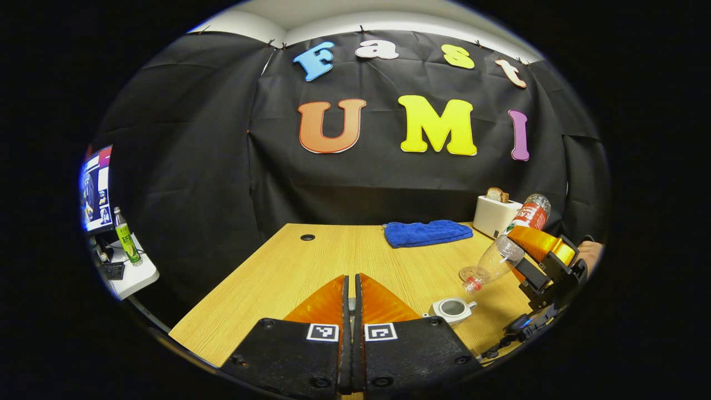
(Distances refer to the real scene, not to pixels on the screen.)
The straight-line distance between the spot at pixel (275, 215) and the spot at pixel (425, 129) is 80.6 cm.
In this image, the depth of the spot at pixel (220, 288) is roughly 26.6 cm.
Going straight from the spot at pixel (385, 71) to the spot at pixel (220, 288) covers 107.4 cm.
